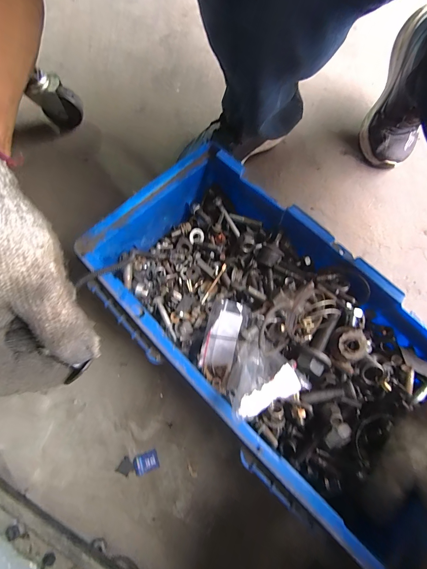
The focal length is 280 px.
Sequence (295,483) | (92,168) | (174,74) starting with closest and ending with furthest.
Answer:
(295,483) < (92,168) < (174,74)

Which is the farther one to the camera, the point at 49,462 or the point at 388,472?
the point at 49,462

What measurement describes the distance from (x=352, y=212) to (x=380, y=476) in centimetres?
42.5

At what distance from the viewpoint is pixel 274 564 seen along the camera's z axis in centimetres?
35.1

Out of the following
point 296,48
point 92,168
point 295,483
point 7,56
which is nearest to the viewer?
point 7,56

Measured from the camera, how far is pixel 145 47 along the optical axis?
2.127ft

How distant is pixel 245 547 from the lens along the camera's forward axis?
361 millimetres

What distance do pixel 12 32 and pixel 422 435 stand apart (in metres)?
0.447

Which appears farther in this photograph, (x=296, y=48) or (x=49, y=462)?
(x=49, y=462)

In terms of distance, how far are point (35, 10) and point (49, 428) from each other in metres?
0.460

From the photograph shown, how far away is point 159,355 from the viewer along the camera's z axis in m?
0.283

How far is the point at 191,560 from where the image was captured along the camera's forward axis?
1.162 ft

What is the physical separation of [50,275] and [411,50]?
66.3cm

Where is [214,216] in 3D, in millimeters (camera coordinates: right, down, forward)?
(1, -98, 400)

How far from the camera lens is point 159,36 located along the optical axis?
2.168ft

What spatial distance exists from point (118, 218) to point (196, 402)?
0.916ft

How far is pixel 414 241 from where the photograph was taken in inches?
19.95

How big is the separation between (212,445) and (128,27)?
0.919 metres

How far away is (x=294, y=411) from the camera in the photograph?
294 mm

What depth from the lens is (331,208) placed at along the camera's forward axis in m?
0.519

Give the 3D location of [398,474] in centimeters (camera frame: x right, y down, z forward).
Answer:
(16.0, 16.5, 24.0)

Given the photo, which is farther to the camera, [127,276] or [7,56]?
[127,276]

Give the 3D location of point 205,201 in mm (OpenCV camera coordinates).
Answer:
(-12, -125, 415)
